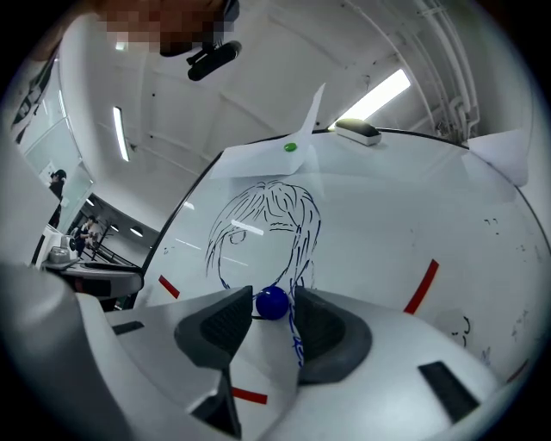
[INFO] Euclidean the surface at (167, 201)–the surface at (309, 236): 3691 millimeters
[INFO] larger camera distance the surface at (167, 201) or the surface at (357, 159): The surface at (167, 201)
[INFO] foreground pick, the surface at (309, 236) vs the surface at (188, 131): The surface at (309, 236)
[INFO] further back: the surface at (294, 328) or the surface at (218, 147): The surface at (218, 147)
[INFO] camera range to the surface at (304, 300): 84 millimeters
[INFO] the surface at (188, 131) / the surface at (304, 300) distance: 3170 millimeters
